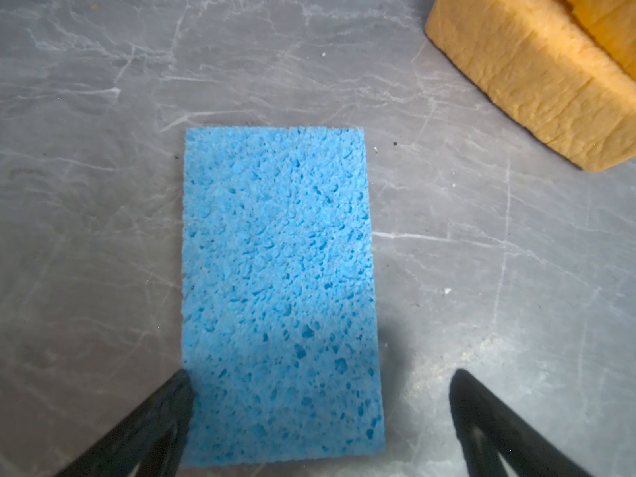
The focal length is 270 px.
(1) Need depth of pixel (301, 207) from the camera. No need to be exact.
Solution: 4in.
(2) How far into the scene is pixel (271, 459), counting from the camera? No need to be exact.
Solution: 4in.
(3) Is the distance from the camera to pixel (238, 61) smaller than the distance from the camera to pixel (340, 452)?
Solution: Nope.
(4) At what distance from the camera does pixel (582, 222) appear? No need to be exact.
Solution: 5in.
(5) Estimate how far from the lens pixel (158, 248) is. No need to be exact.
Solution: 5in.
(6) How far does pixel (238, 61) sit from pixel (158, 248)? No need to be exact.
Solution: 4in.
